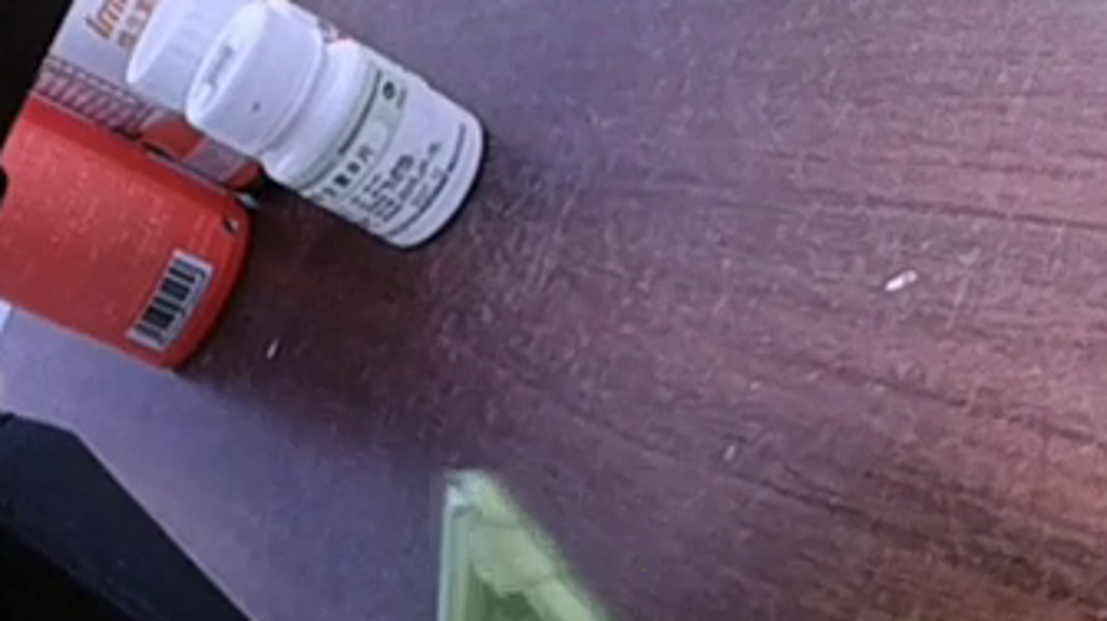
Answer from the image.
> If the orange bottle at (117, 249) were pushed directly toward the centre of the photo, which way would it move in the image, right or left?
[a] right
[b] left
a
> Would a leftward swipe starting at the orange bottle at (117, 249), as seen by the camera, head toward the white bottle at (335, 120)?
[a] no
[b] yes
a
